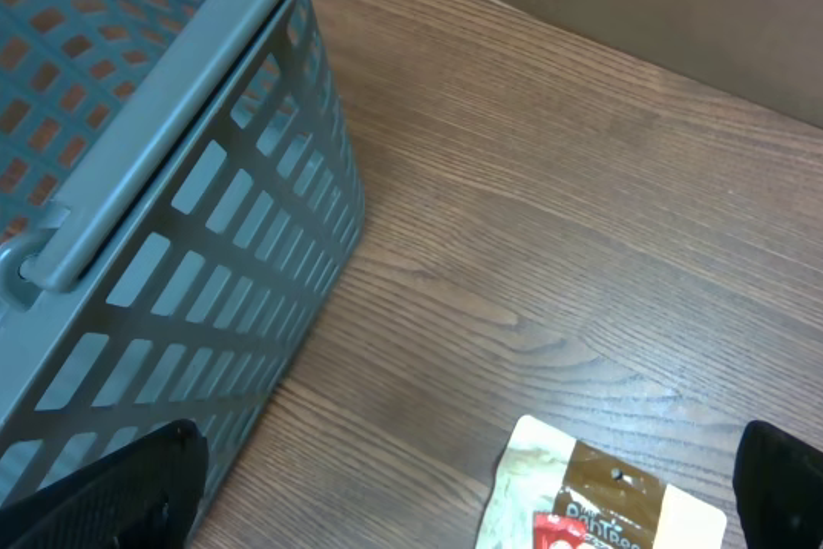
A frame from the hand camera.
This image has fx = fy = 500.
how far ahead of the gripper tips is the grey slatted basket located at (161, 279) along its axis approx. 86 millimeters
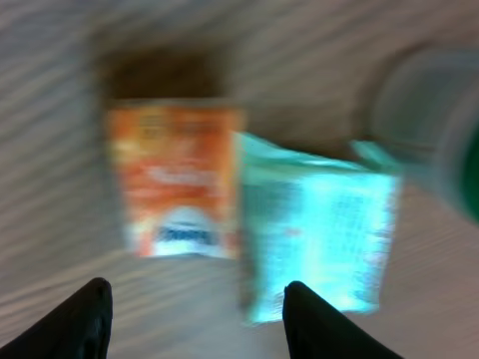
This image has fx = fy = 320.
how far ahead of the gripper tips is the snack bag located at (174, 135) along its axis approx. 52 millimeters
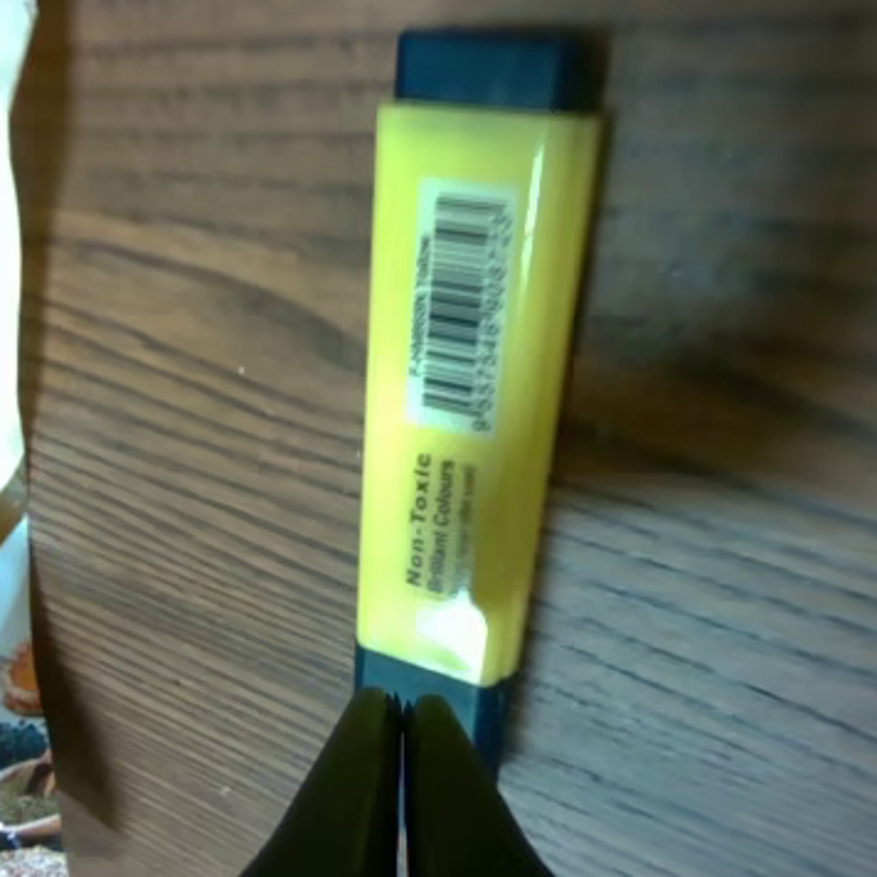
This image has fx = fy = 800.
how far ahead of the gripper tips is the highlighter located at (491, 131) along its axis approx. 22 millimeters
